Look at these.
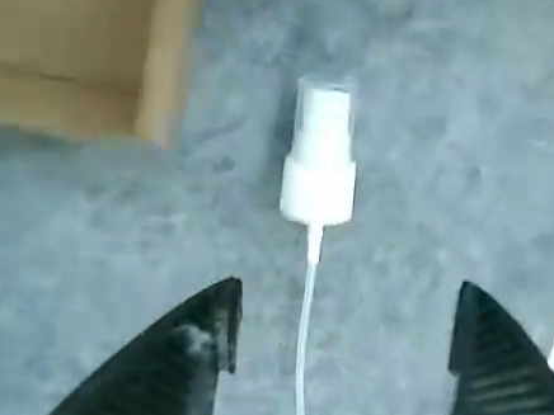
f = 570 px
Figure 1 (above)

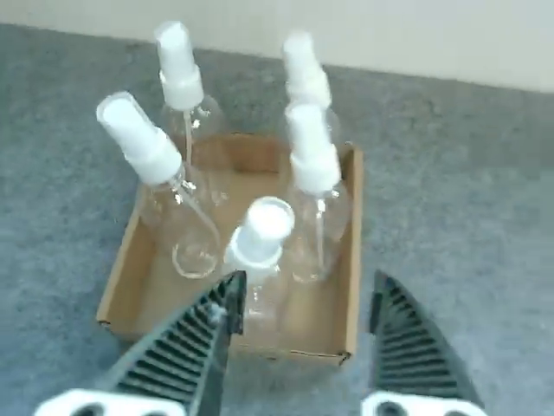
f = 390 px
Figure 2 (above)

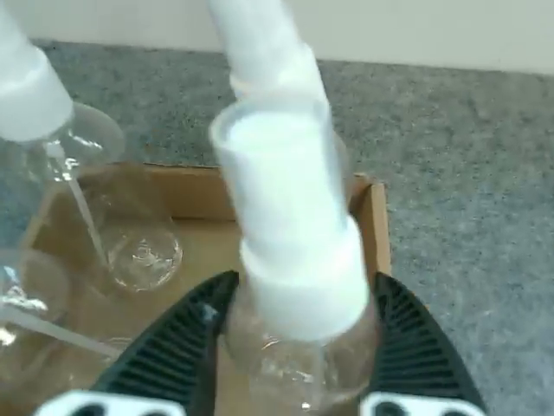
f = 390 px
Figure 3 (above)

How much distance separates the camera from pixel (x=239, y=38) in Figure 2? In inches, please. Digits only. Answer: 15.4
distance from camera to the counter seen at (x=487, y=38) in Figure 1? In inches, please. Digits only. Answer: 6.7
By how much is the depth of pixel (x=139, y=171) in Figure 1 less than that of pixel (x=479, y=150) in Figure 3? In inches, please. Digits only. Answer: 1.9
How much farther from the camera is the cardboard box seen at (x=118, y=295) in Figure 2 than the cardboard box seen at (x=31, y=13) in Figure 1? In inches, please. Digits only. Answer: 2.7
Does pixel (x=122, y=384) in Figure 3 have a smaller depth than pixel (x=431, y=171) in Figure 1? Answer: yes
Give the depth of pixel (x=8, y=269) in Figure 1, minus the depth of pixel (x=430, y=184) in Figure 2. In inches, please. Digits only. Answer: -4.7
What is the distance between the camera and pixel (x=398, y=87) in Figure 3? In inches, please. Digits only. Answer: 10.5
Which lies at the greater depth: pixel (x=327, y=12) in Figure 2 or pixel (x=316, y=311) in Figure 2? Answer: pixel (x=327, y=12) in Figure 2
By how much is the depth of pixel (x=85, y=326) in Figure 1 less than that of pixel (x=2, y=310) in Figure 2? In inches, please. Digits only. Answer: 2.3
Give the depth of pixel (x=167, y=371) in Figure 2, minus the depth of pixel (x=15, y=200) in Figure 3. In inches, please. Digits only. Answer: -5.6
